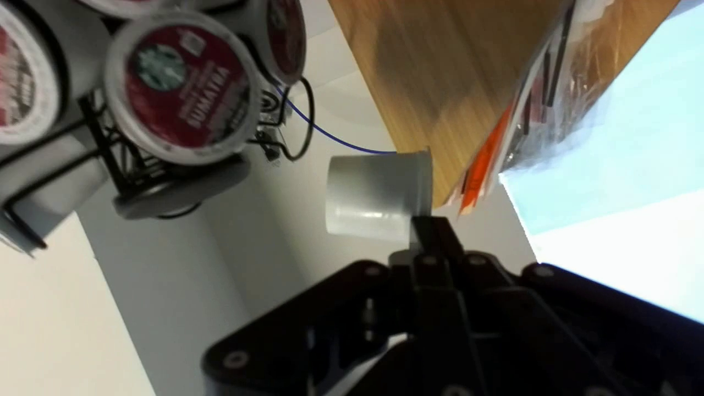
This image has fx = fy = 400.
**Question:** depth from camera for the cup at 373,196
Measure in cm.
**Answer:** 17.7 cm.

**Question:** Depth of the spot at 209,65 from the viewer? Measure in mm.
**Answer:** 145 mm.

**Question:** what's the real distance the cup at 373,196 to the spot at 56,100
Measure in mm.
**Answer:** 120 mm.

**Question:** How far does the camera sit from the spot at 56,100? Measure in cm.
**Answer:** 13.3 cm.

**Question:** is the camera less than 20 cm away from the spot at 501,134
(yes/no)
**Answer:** No.

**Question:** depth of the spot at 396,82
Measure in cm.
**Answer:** 29.3 cm.

